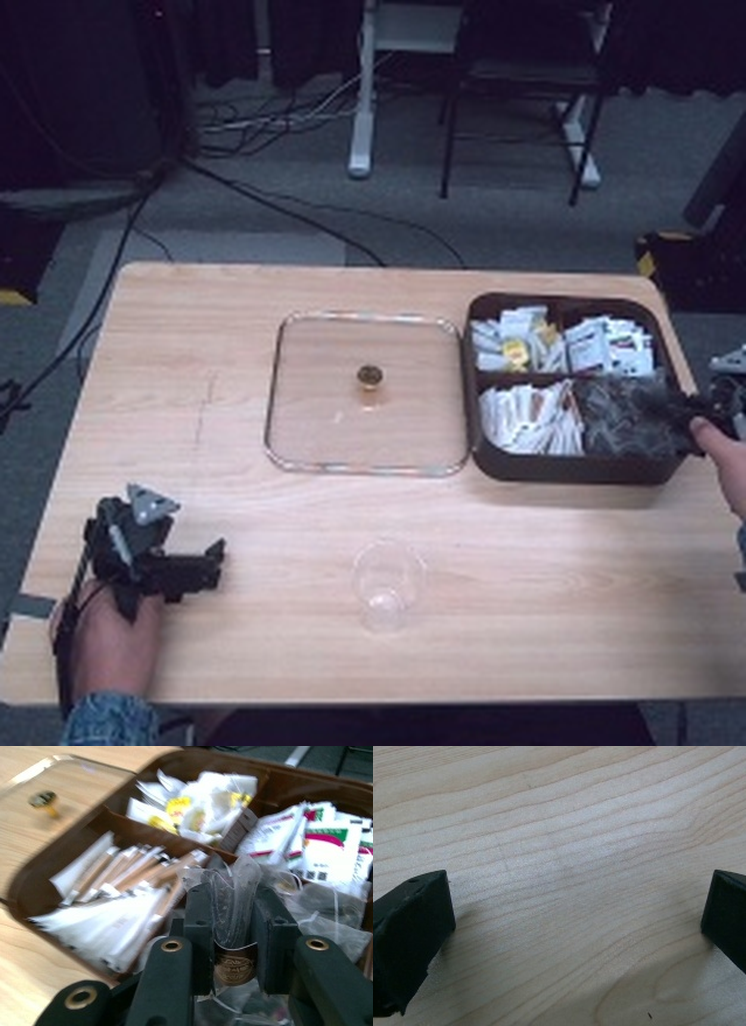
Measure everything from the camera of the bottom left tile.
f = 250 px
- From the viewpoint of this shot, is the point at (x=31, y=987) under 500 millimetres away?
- Yes
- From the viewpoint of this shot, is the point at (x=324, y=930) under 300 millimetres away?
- Yes
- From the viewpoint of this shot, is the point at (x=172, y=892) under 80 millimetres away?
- No
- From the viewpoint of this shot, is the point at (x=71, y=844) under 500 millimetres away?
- Yes
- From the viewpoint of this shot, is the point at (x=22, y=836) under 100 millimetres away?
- No
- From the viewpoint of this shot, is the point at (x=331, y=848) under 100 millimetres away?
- No
